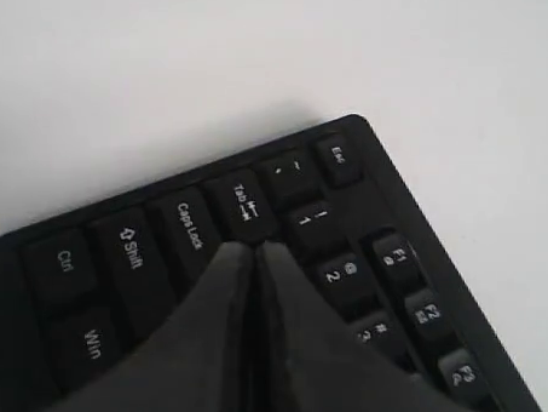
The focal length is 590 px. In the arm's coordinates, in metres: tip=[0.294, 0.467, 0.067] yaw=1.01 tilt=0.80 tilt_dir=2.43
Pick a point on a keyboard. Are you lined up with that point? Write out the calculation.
Keyboard: at (71, 289)
Going straight down, the gripper lands at: (206, 358)
Gap right in the picture ≈ -0.042 m
Gap up in the picture ≈ 0.016 m
Picture right, in the arm's axes = (cos(yaw), sin(yaw)) = (cos(1.01), sin(1.01)) = (0.532, 0.847)
Picture up, in the arm's axes = (-sin(yaw), cos(yaw)) = (-0.847, 0.532)
Move = gap right × picture right + gap up × picture up = -0.042 × (0.532, 0.847) + 0.016 × (-0.847, 0.532) = (-0.036, -0.027) m
New position = tip + move = (0.294, 0.467) + (-0.036, -0.027) = (0.258, 0.440) m
Distance to move = √((-0.036)² + (-0.027)²) = 0.045 m
Lined up (within 0.02 m)? 0.045 ≥ 0.02, so no
